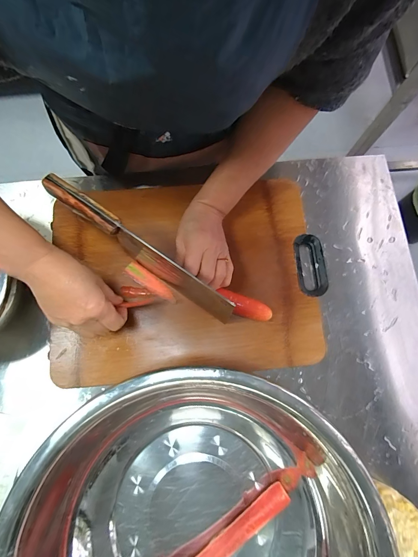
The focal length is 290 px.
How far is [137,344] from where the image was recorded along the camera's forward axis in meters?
0.416

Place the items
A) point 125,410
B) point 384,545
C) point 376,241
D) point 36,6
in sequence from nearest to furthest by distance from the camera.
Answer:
1. point 36,6
2. point 384,545
3. point 125,410
4. point 376,241

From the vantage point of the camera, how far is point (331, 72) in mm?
292

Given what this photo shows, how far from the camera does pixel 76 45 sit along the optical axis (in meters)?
0.193

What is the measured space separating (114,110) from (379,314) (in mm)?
459

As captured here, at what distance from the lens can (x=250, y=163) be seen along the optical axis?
0.381 meters

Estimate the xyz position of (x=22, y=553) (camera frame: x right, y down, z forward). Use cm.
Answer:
(-18.9, 28.0, 29.2)

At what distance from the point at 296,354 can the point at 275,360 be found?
0.032 m

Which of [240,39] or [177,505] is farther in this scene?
[177,505]

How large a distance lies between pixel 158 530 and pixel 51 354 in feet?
0.919

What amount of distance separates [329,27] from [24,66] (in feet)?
0.790

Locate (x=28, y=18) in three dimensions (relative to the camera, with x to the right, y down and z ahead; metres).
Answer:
(-0.112, -0.162, 0.178)

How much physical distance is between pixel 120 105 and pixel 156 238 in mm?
207

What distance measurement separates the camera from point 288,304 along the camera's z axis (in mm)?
431

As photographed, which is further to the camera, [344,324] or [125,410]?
[344,324]

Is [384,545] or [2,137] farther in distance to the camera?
[2,137]

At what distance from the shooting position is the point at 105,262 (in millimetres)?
436

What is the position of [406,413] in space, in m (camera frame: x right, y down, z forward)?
(0.290, 0.198, 0.422)

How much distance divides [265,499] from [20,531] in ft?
0.912

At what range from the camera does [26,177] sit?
124.2cm

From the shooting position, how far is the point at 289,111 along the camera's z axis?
0.350m

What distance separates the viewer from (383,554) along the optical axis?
11.06 inches

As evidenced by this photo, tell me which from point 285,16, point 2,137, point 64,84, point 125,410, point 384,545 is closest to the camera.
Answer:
point 285,16
